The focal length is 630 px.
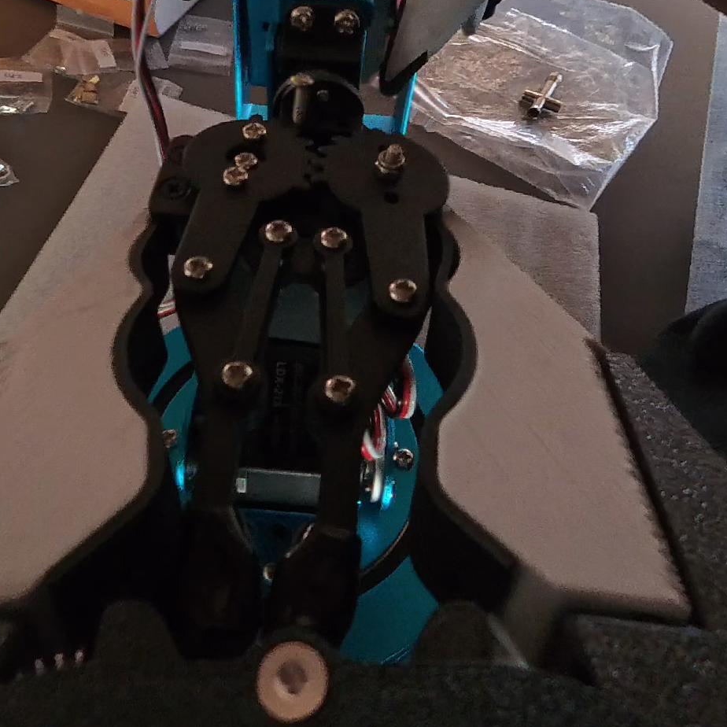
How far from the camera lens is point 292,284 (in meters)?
0.11

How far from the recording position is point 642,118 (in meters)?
0.43

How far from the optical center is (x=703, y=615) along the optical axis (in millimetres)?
68

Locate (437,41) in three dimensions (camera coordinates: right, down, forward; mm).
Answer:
(19, -88, 160)

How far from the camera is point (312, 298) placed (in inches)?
4.49

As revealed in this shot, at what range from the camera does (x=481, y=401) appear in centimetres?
8.7

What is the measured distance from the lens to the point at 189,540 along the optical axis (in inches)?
3.43

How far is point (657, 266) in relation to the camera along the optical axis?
0.37 m

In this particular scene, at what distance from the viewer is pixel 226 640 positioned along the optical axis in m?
0.08

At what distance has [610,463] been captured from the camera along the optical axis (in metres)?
0.08
